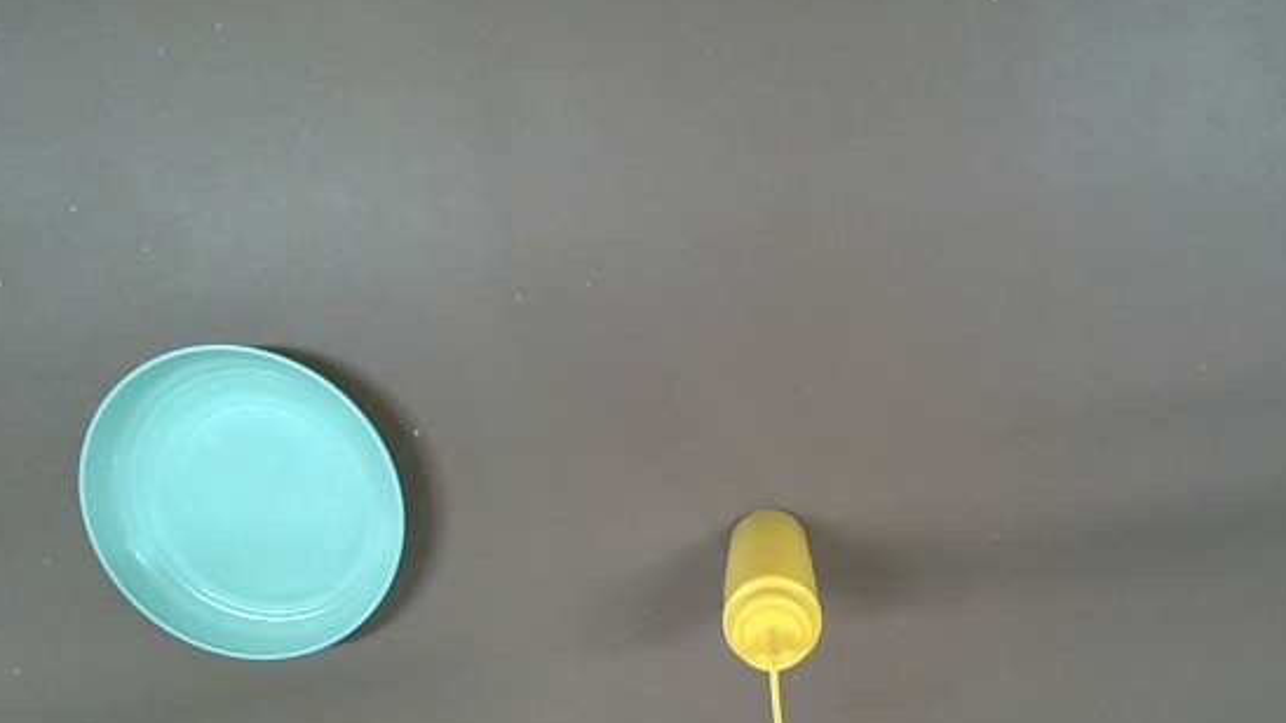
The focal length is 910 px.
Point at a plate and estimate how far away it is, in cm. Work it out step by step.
Pixel: (238, 484)
Edge pixels: (122, 382), (360, 621)
Apparent size = sqrt((360 - 122)**2 + (621 - 382)**2) = 337 px
Real size ~ 19.8 cm
Distance from the camera = focal length * real size / apparent size = 910 * 19.8 / 337 = 53.5 cm
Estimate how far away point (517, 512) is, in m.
0.573
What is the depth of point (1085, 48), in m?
0.502
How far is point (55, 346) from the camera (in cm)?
55.4
